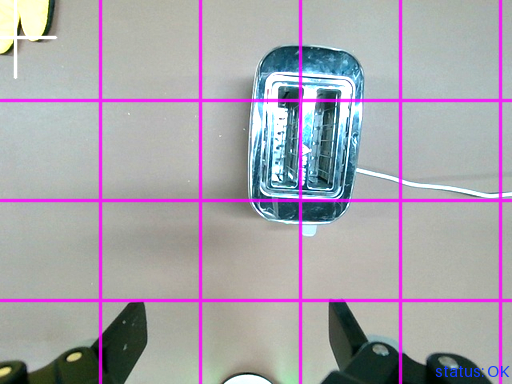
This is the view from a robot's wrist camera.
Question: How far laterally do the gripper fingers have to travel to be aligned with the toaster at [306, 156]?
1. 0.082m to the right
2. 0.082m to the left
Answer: 1. 0.082m to the right

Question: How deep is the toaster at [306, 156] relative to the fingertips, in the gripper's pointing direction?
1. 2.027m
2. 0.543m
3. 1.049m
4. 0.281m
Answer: 4. 0.281m

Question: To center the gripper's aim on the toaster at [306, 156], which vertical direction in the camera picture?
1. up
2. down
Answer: 1. up

